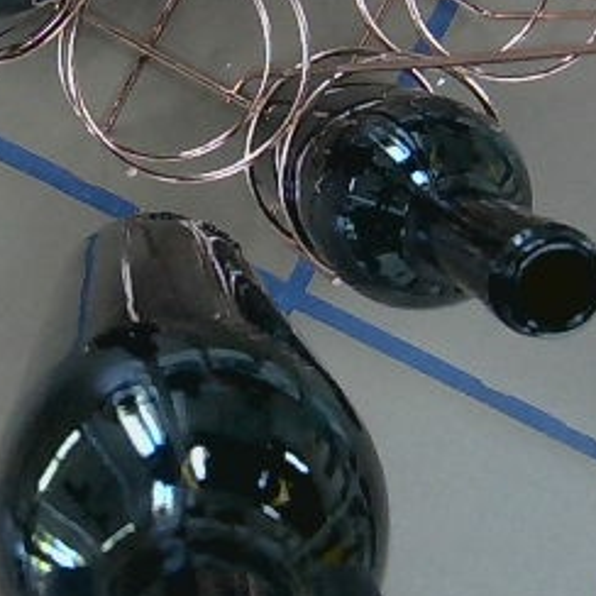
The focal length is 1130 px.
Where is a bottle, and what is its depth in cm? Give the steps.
Location: (401, 184)
Edges: (427, 307), (470, 109)
Size in the image = sqrt((470 - 427)^2 + (307 - 109)^2) = 203 px
Actual size ≈ 6.5 cm
Distance = focal length * actual size / size in the image = 1130 * 6.5 / 203 = 36.2 cm
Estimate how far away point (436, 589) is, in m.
0.560
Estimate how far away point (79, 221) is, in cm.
50.9
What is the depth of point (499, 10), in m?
0.517
